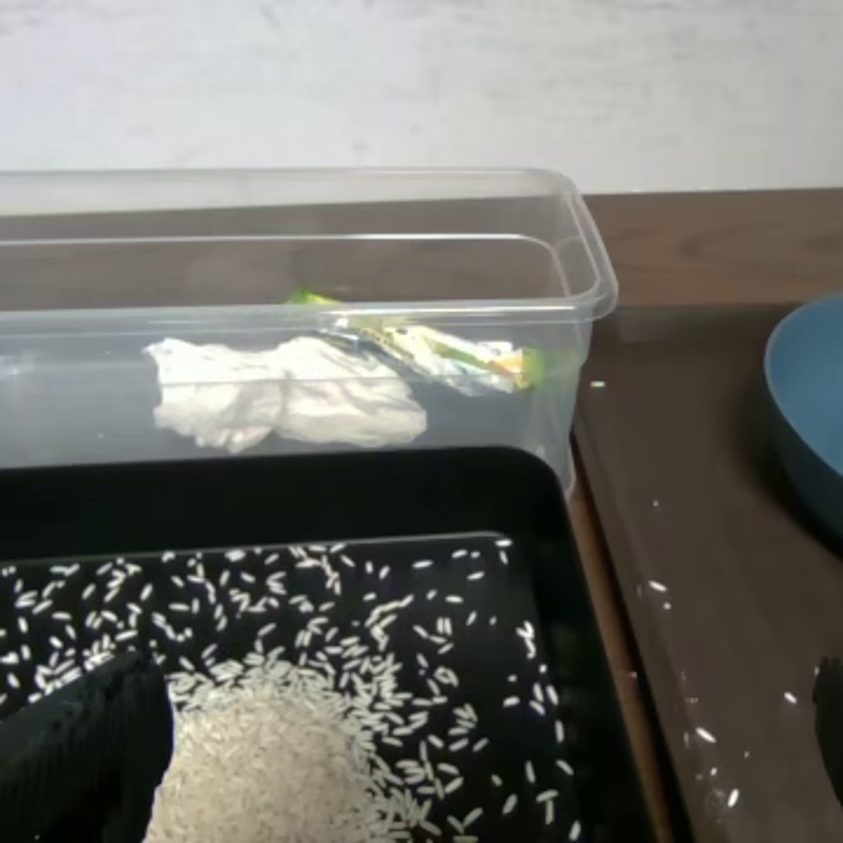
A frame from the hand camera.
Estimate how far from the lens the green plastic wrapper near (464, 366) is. 281 mm
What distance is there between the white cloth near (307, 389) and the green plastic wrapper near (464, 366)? 60 mm
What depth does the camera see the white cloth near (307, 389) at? 285 mm
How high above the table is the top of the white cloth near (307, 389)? 81 mm
